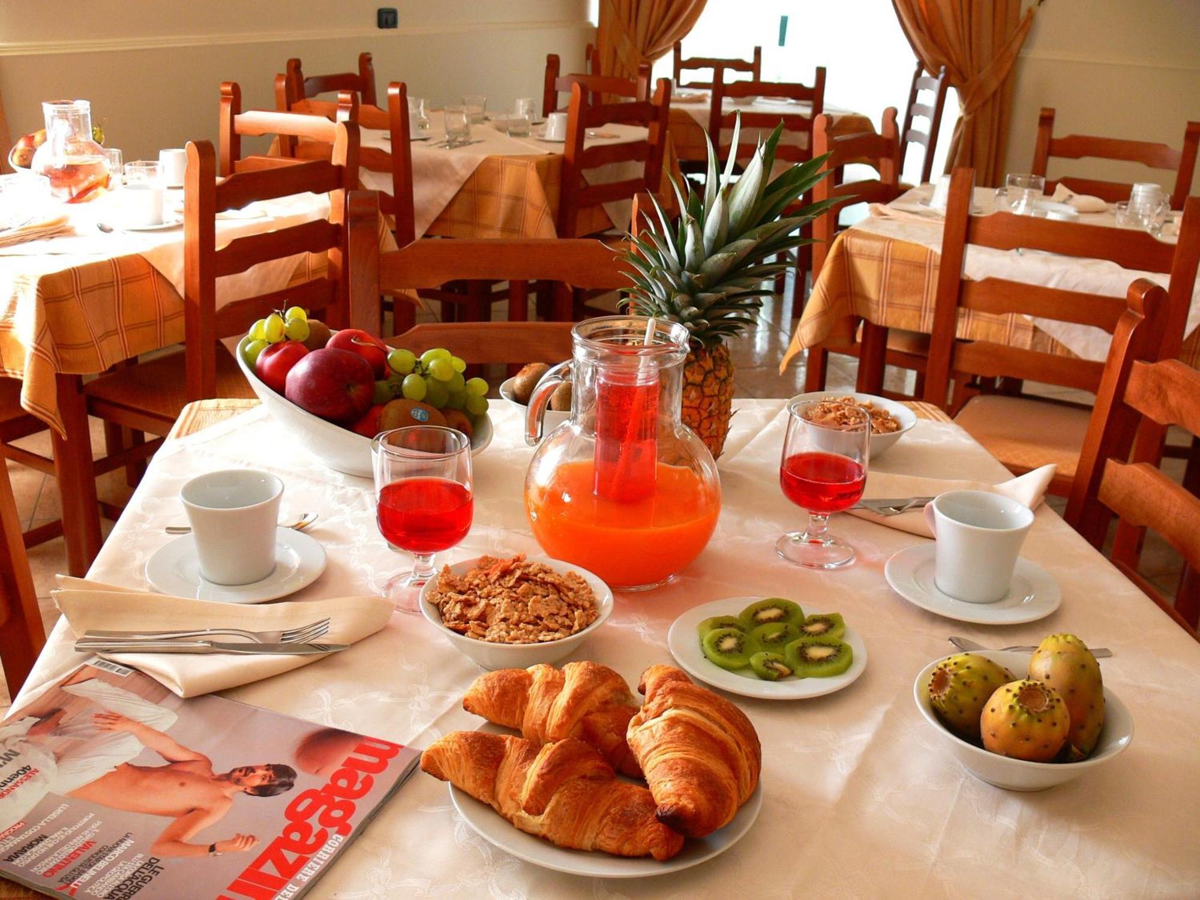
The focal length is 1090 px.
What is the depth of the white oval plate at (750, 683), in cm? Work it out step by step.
Edge pixels: (673, 621), (854, 681)
True size ≈ 15.1 cm
Size in pixels = √((854 - 673)² + (681 - 621)²) = 191 px
Depth = focal length × true size / size in pixels = 1090 × 15.1 / 191 = 86.2 cm
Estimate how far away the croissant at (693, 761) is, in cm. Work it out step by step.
Edge pixels: (682, 670), (682, 834)
True size ≈ 10.3 cm
Size in pixels = 834 - 670 = 164 px
Depth = focal length × true size / size in pixels = 1090 × 10.3 / 164 = 68.5 cm
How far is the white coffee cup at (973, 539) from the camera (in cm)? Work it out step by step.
Edge pixels: (978, 489), (978, 603)
True size ≈ 10.3 cm
Size in pixels = 603 - 489 = 114 px
Depth = focal length × true size / size in pixels = 1090 × 10.3 / 114 = 98.5 cm
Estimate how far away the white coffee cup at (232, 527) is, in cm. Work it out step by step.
Edge pixels: (232, 469), (232, 585)
True size ≈ 10.3 cm
Size in pixels = 585 - 469 = 116 px
Depth = focal length × true size / size in pixels = 1090 × 10.3 / 116 = 96.8 cm
